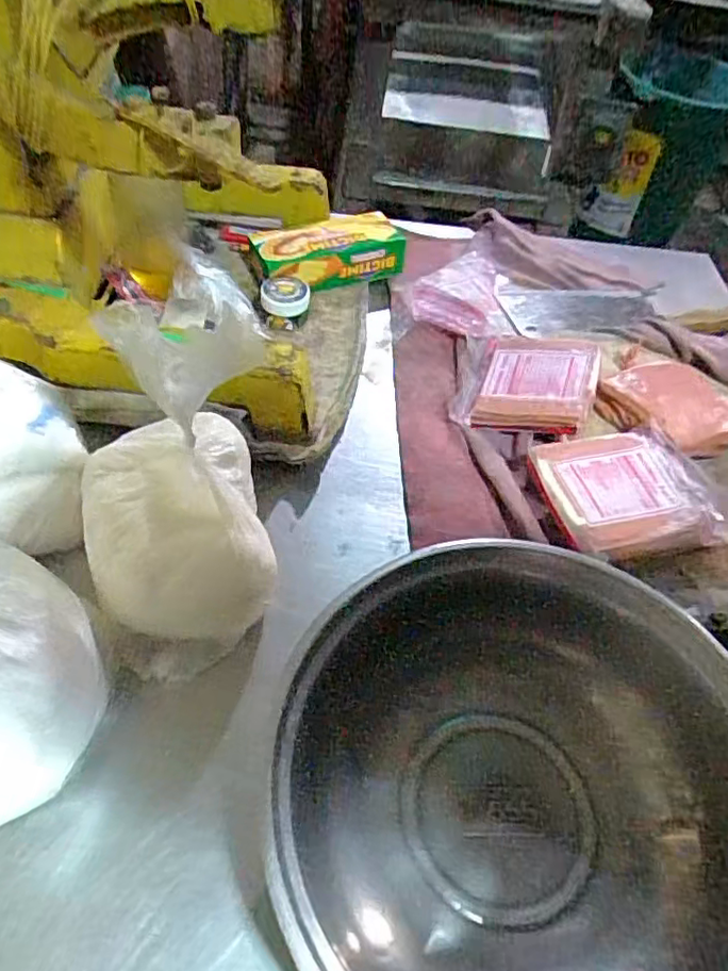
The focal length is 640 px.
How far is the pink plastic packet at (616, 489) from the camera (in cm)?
50.6
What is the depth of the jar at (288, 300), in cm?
66.3
